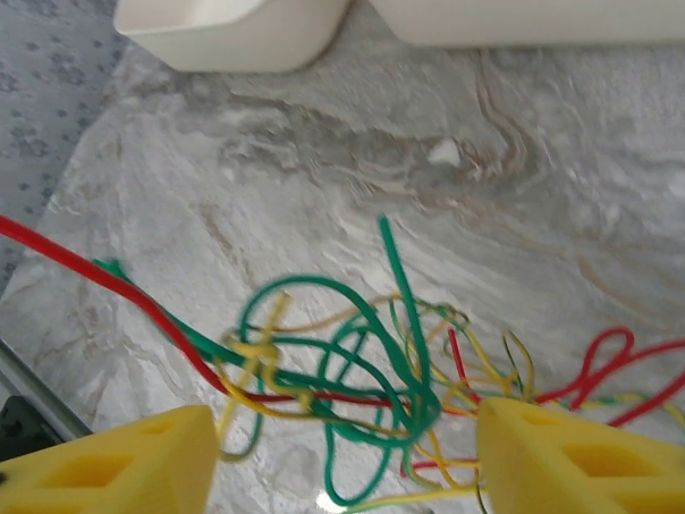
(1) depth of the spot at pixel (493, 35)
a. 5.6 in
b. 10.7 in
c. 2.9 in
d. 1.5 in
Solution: b
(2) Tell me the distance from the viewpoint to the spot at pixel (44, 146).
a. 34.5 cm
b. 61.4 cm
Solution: b
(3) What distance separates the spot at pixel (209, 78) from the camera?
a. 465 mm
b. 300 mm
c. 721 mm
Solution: a
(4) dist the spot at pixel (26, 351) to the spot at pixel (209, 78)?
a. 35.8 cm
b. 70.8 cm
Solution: a
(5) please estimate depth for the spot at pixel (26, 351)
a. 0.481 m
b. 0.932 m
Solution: a
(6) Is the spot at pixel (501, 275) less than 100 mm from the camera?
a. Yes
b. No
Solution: b
